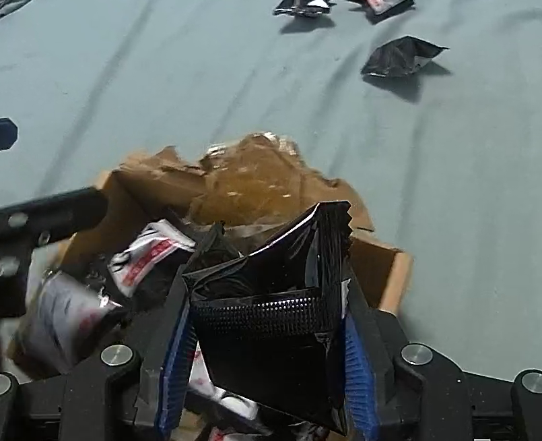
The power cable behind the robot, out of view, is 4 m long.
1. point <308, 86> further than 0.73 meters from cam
no
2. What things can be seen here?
A gripper, shiny black packets, some red and white packaging, a torn cardboard box and a pale blue-green surface.
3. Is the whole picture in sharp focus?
No, it looks somewhat soft, and parts near the lower left are blurry.
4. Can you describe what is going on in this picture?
A gripper is holding a shiny black packet above an open cardboard box of other packets, with a few more lying on a pale blue-green surface.
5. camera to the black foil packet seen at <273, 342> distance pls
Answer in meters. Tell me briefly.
The depth of the black foil packet seen at <273, 342> is 0.109 meters.
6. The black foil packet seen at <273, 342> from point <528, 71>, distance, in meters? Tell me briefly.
Between the black foil packet seen at <273, 342> and point <528, 71>, the distance is 0.358 meters.
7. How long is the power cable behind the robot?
4 m
